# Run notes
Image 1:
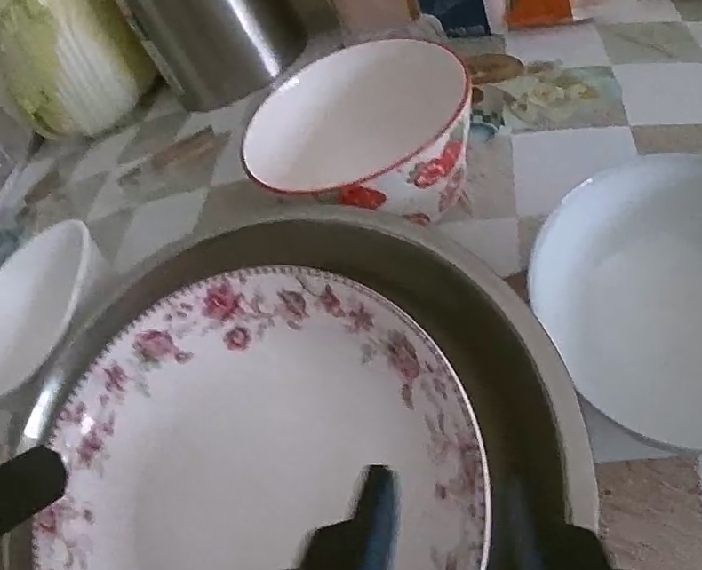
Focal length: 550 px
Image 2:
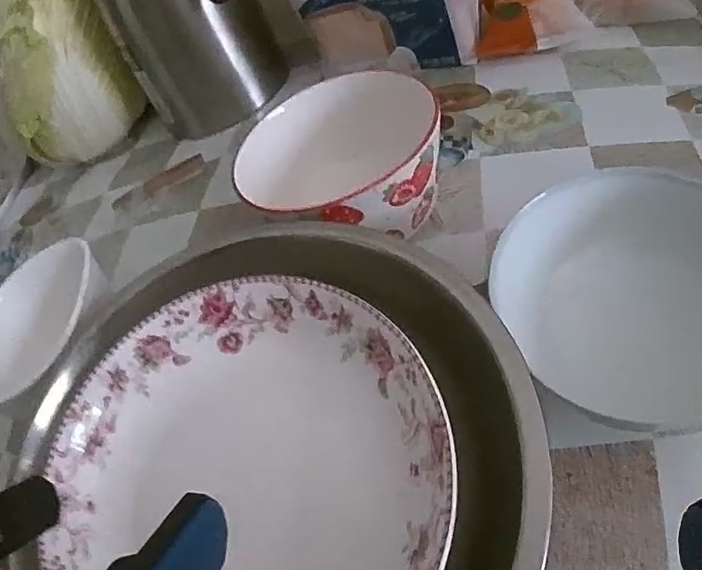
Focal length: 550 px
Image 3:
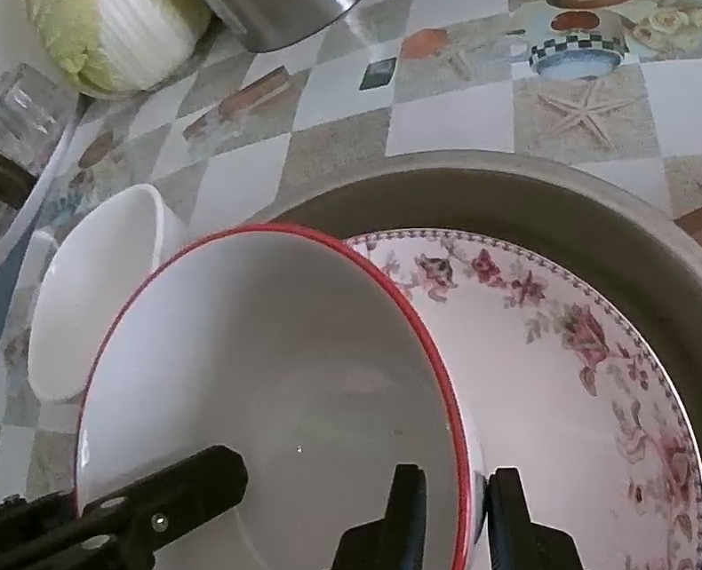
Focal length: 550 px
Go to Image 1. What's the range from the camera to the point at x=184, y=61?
407 mm
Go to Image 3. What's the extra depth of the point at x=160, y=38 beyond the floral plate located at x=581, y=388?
265 mm
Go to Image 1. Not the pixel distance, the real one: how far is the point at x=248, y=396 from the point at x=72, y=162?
414 mm
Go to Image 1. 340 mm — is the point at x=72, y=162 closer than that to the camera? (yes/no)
no
